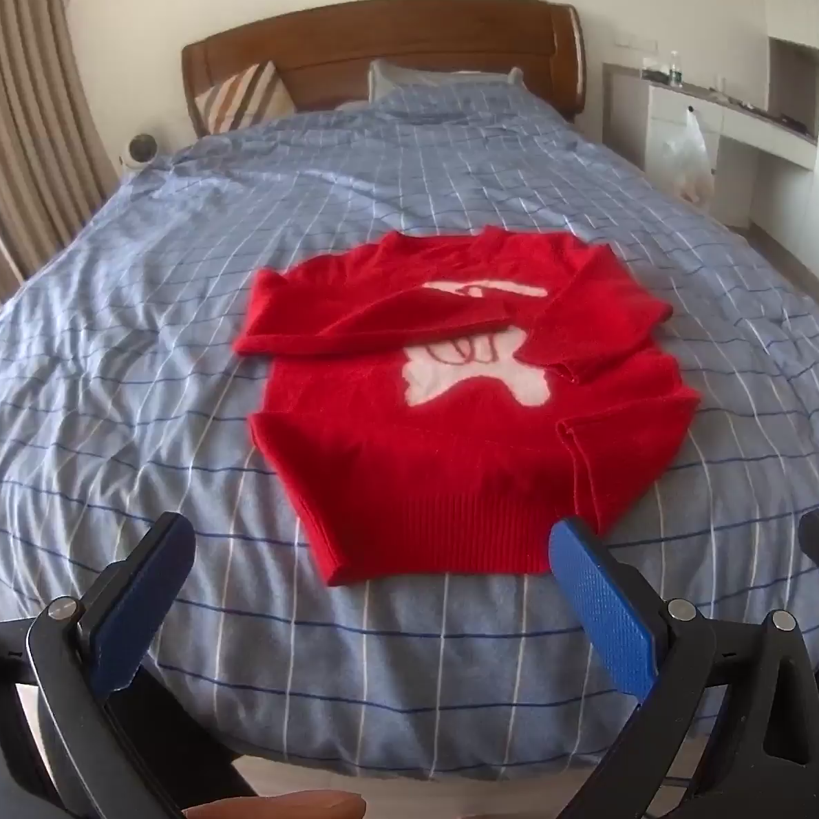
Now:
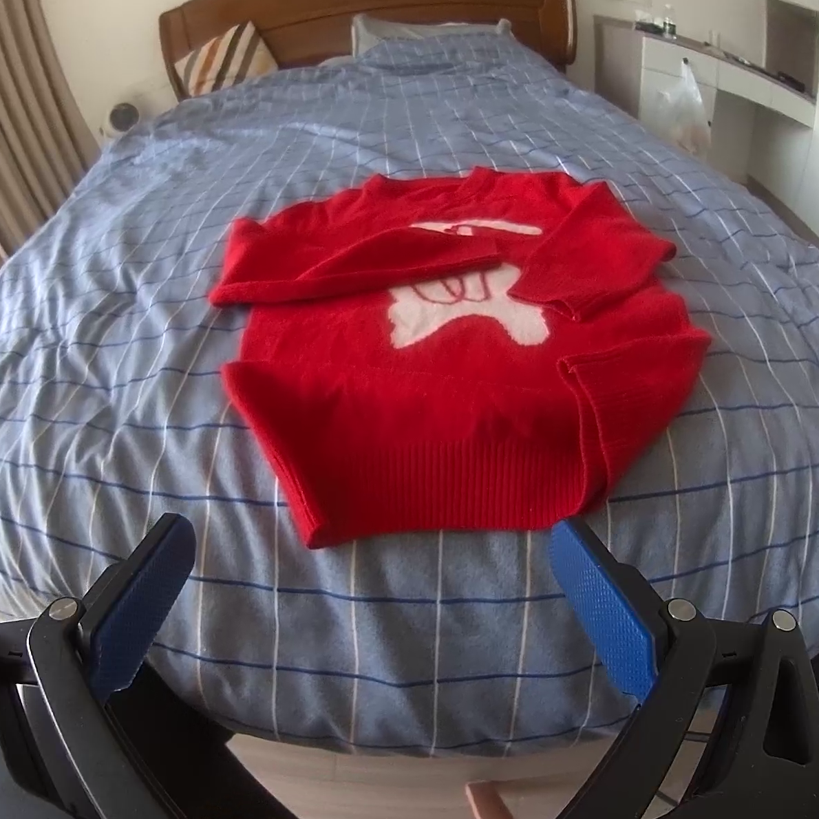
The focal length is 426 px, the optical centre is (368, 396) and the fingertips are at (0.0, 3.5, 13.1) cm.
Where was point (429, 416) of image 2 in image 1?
[440, 471]
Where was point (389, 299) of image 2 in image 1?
[403, 358]
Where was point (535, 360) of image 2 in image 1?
[536, 420]
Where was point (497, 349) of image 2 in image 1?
[503, 410]
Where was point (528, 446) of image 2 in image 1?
[527, 500]
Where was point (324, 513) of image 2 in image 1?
[345, 555]
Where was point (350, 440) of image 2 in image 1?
[368, 490]
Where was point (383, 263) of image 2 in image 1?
[398, 323]
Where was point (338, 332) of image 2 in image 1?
[356, 388]
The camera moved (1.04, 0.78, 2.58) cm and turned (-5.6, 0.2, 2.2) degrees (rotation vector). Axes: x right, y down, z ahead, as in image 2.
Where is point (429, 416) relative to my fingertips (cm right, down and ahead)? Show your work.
Same point in image 1: (440, 471)
Lens distortion: small
With the camera's turn undone = (440, 471) rotated by (5.6, -0.2, -2.2) degrees = (440, 426)
Parallax in x = 440 - 429 = 11 px
Pixels from centre = 440 - 368 = 72 px
Depth = (focal length * move right - pixels from centre * move ahead) / parallax = (426 * 1.04 - 72 * 2.58) / 11 = (443.04 - 185.76) / 11 = 257.28 / 11 = 23.4 cm
Right of the camera = (x - centre x) * depth / focal length = (429 - 368) * 23.4 / 426 = 3.4 cm
Down from the camera = (y - centre y) * depth / focal length = (416 - 396) * 23.4 / 426 = 1.1 cm
Offset = (right, down, depth) - fingertips = (3.4, 1.1, 23.4) - (0.0, 3.5, 13.1) = (3.4, -2.4, 10.3) cm
Between the fingers? no
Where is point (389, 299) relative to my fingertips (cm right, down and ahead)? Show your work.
Same point in image 1: (403, 358)
Lens distortion: too large to triangulate
Depth: about 32.4 cm
Right of the camera = (x - centre x) * depth / focal length = (389 - 368) * 32.4 / 426 = 1.6 cm
Down from the camera = (y - centre y) * depth / focal length = (299 - 396) * 32.4 / 426 = -7.4 cm
Offset = (right, down, depth) - fingertips = (1.6, -7.4, 32.4) - (0.0, 3.5, 13.1) = (1.6, -10.9, 19.3) cm
Between the fingers? no
